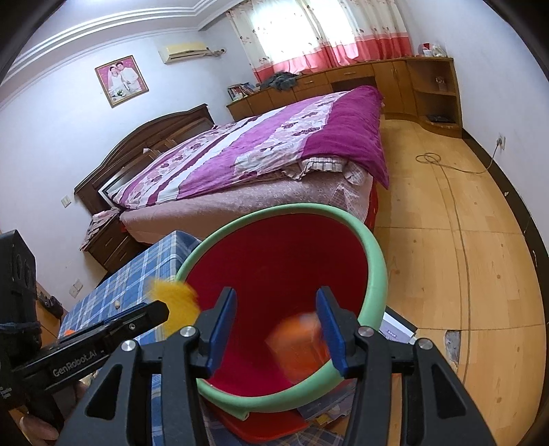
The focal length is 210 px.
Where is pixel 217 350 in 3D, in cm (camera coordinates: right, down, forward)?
(-2.4, 4.6, 7.6)

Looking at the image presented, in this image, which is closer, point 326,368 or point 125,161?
point 326,368

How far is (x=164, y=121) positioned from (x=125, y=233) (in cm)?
145.8

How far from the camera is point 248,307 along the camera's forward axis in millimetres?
332

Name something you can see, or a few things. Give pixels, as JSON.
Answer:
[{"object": "orange box", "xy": [298, 346]}]

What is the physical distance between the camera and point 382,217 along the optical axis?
38.73 inches

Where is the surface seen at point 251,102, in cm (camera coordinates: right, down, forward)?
(-36.4, -209.4, 273.3)

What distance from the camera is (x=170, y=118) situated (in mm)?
2083

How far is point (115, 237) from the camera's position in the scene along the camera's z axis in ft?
4.762

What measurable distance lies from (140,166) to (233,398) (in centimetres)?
235.8

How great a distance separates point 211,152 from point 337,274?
55.47 inches

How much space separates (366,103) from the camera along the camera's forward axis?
3.238ft

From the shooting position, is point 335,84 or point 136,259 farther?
point 335,84

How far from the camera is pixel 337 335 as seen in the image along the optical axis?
0.076 meters

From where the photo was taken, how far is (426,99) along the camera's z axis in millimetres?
1411

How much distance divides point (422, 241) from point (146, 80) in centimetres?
316.1

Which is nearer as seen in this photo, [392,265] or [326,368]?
[326,368]

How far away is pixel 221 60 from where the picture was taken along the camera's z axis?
2.605 m
